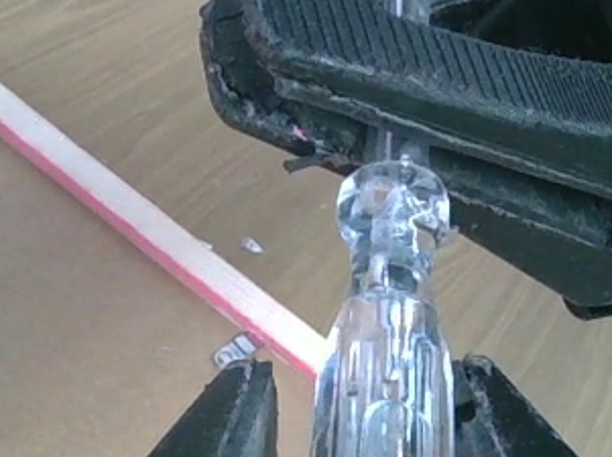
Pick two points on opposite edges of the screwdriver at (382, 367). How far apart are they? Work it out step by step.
True span ≈ 1.3 cm
Endpoints: (322, 367), (452, 367)
Span in pixels = 452 - 322 = 130 px
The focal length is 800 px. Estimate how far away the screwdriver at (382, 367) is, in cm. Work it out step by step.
Distance from the camera = focal length · true span / span in pixels = 800 · 1.3 / 130 = 8.0 cm
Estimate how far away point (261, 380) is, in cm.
9.0
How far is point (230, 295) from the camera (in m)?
0.291
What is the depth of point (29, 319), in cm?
26.3
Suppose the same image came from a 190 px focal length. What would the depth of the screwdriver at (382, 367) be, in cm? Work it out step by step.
Distance from the camera = focal length · true span / span in pixels = 190 · 1.3 / 130 = 1.9 cm
